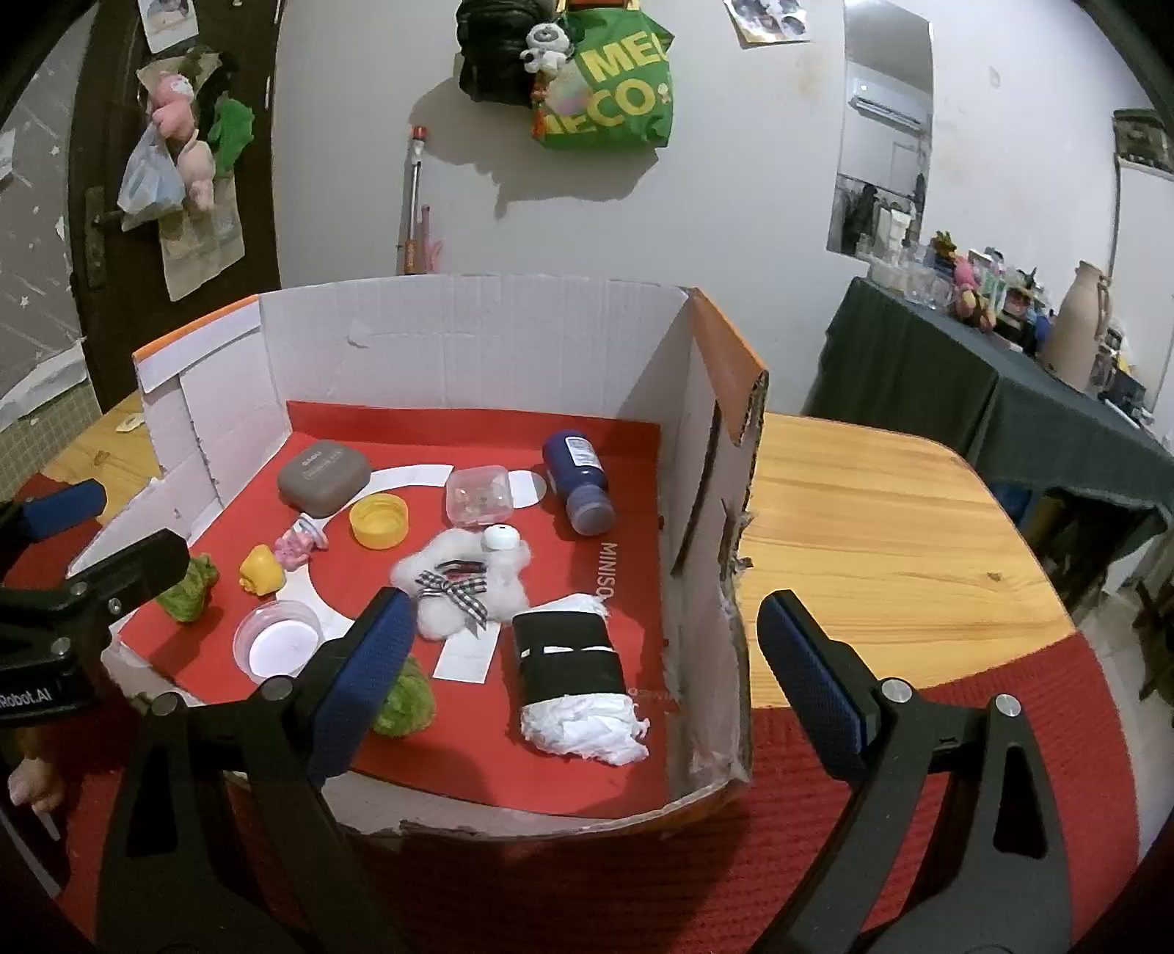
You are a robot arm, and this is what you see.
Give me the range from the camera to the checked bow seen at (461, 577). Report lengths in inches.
6.9
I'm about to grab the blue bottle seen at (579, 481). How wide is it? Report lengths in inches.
1.0
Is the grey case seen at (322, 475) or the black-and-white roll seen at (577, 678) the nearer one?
black-and-white roll
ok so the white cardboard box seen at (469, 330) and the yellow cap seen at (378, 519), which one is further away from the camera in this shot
white cardboard box
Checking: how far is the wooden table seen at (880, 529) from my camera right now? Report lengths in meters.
0.240
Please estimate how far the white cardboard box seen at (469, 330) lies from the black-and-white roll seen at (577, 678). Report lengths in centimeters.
19.4
